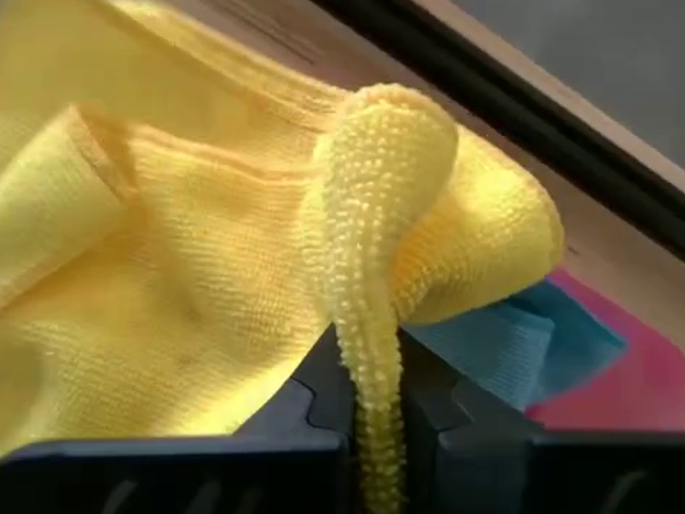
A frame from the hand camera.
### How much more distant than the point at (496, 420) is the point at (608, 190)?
18.6 cm

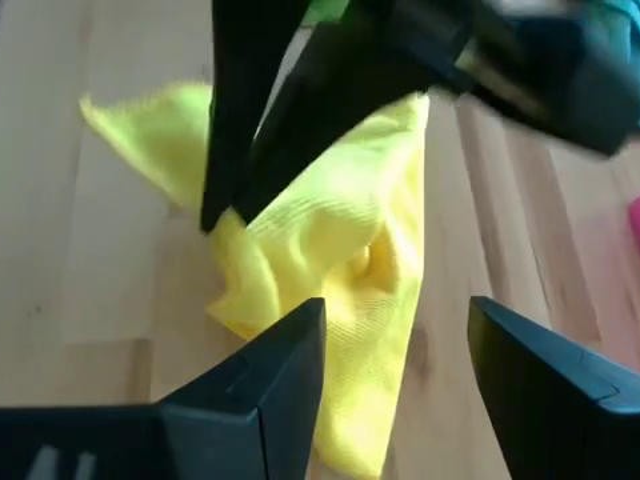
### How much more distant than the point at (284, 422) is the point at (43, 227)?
18.4 cm

